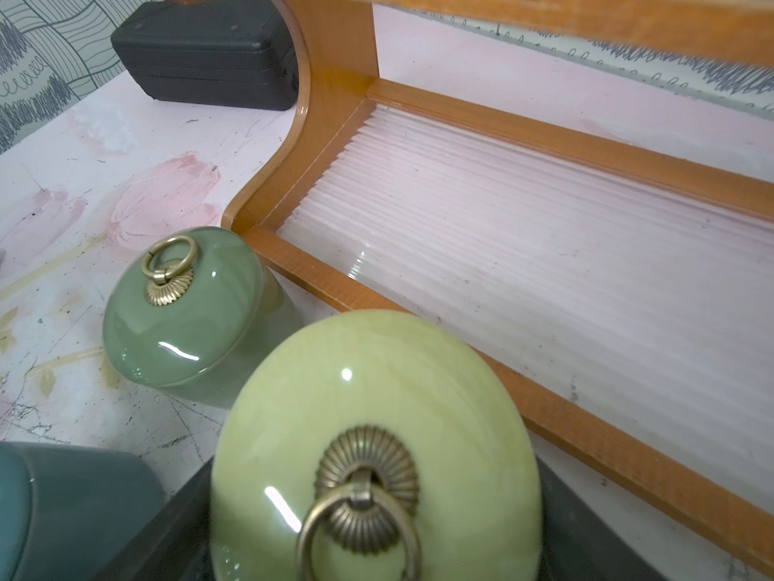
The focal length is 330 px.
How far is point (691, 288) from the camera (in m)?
0.188
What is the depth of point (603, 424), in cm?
14.9
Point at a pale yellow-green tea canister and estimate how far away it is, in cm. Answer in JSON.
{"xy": [374, 402], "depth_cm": 7.9}
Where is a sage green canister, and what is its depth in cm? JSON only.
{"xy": [187, 311], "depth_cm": 13.4}
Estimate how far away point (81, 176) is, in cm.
32.9
